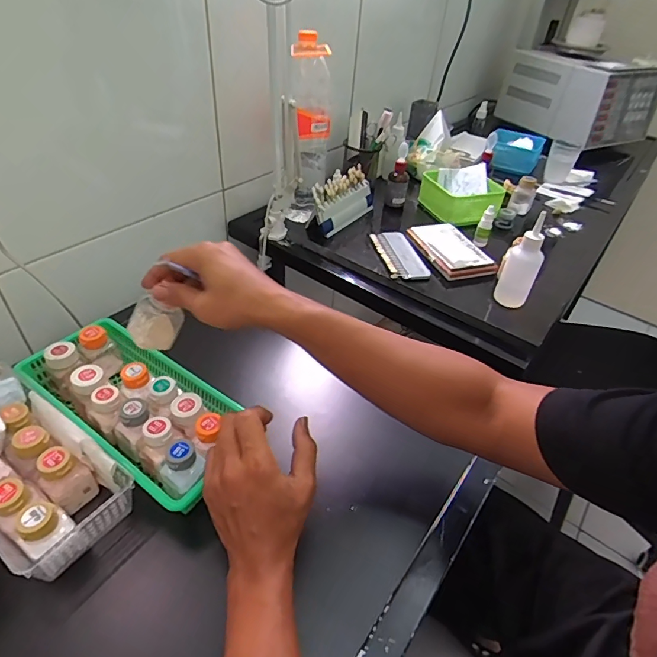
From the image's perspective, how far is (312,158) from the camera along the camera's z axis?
86.6 centimetres

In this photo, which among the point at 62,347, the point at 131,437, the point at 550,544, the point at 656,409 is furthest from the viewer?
the point at 550,544

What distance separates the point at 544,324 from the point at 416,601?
1.422ft

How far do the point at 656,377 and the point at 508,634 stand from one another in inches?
33.54

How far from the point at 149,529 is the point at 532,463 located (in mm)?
397

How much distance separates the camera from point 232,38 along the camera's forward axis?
65.7 cm

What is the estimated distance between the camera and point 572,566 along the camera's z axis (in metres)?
0.578

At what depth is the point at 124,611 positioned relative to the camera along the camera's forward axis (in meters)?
0.683

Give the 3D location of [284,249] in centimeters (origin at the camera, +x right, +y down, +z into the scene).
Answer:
(-8.1, -14.7, 80.9)

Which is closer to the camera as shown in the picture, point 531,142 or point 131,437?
point 131,437

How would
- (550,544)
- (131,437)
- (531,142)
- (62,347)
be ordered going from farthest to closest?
(531,142) > (550,544) > (62,347) > (131,437)

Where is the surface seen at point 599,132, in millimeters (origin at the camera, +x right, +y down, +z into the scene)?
(858, -620, 1376)

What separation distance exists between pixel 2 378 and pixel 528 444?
0.585 meters

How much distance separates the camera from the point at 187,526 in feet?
1.576

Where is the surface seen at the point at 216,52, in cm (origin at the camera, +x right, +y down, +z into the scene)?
(-17.7, -43.7, 68.6)

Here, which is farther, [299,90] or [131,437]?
[299,90]

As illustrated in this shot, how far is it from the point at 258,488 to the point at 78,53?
1.041m

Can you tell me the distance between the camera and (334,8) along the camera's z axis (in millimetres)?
1133

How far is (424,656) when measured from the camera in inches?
37.35

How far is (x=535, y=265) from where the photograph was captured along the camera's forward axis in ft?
2.071

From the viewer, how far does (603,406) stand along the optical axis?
0.344 metres

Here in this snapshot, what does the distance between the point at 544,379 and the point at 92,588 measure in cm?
102.4

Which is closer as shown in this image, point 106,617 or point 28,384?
point 28,384
